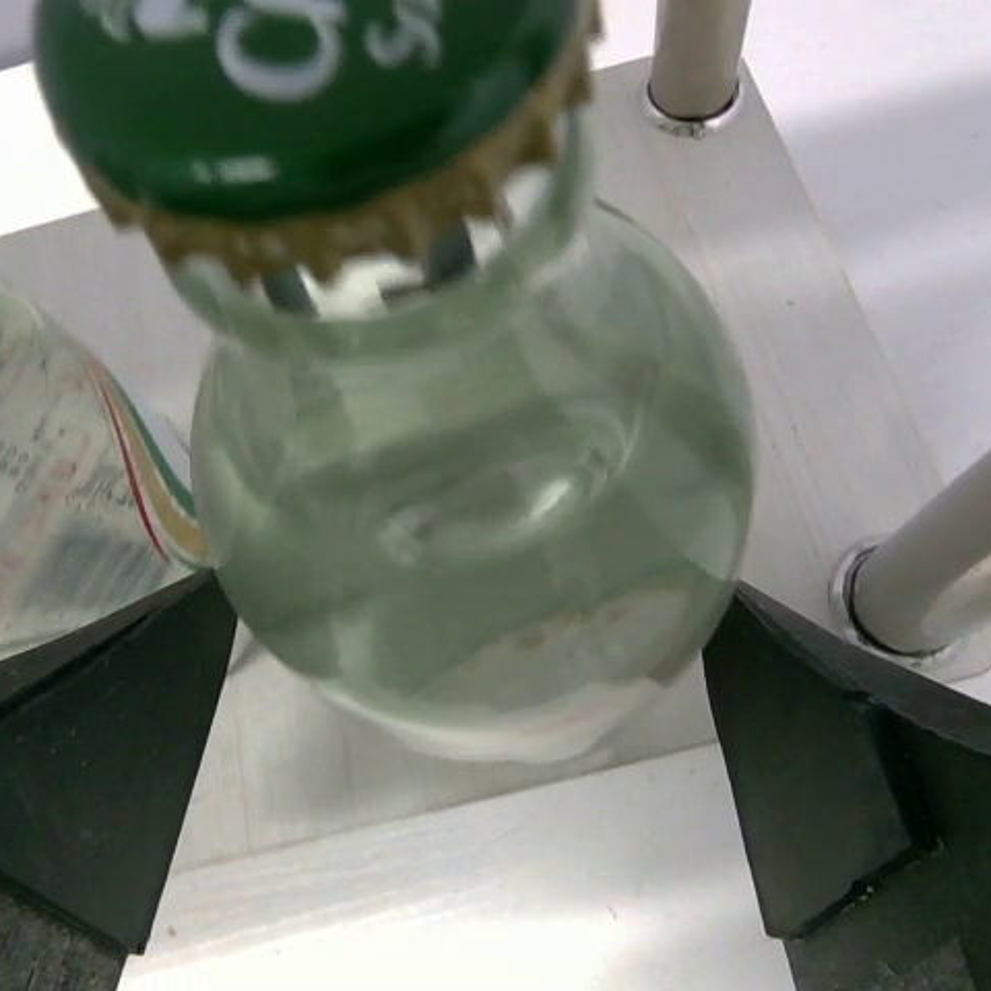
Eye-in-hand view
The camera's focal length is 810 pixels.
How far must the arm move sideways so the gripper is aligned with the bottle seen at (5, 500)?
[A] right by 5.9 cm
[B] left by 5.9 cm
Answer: [B]
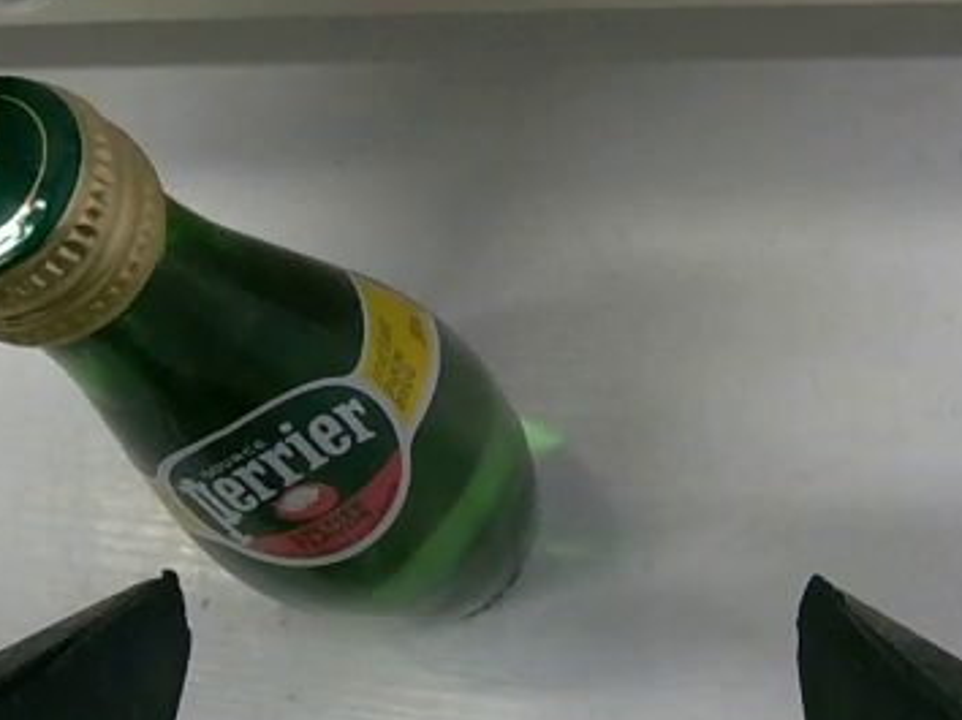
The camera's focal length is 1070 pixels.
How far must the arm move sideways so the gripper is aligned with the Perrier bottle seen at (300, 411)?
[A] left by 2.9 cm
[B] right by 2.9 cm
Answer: [A]
